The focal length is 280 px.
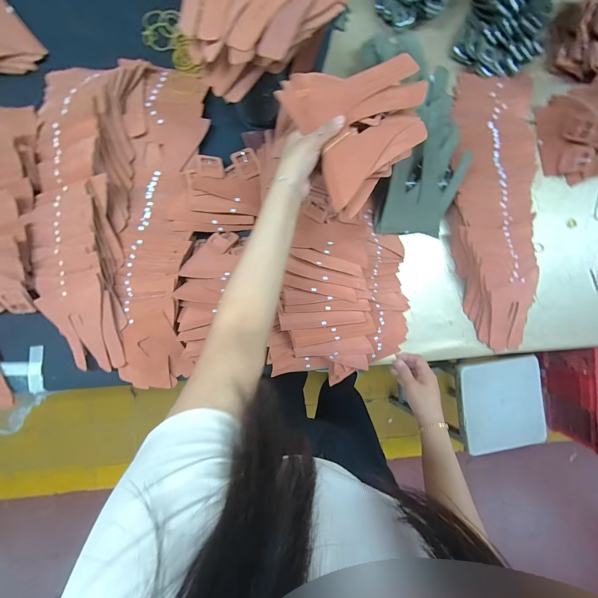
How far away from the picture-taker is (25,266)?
19.20 inches

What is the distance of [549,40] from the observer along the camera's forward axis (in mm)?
612

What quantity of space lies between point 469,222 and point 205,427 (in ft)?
2.021

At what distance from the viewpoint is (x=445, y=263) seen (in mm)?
629

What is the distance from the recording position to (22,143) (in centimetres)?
47.9

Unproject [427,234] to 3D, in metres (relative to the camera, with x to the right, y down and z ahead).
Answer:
(0.284, -0.143, 0.611)

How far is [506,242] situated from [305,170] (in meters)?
0.480

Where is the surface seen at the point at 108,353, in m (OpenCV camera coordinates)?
(-0.354, 0.102, 0.514)

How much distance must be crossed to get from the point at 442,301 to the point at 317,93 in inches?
18.90

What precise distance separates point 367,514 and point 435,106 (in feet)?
2.105

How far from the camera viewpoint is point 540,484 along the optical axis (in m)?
1.540

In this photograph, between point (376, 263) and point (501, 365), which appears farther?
point (501, 365)

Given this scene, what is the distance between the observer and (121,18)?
21.76 inches

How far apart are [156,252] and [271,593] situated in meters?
0.491

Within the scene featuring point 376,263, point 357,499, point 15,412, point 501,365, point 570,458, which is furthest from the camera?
point 570,458

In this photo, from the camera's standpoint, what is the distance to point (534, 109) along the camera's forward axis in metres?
0.611

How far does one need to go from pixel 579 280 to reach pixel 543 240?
5.21 inches

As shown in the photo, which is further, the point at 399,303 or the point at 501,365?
the point at 501,365

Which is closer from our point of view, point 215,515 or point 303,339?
point 215,515

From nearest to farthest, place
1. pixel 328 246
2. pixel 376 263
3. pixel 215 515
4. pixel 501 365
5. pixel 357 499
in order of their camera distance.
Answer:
pixel 215 515
pixel 357 499
pixel 328 246
pixel 376 263
pixel 501 365

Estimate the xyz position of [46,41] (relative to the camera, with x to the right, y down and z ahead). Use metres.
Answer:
(-0.476, -0.485, 0.521)

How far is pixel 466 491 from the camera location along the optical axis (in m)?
0.393

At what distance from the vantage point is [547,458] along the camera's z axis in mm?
1502
